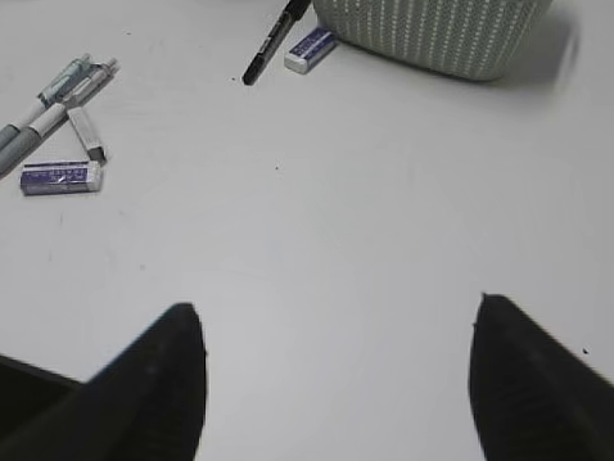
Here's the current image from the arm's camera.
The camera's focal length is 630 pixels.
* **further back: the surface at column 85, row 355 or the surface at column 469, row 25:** the surface at column 469, row 25
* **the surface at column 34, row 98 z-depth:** 496 millimeters
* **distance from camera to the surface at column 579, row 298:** 385 millimeters
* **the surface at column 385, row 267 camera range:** 400 millimeters
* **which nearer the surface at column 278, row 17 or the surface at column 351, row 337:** the surface at column 351, row 337
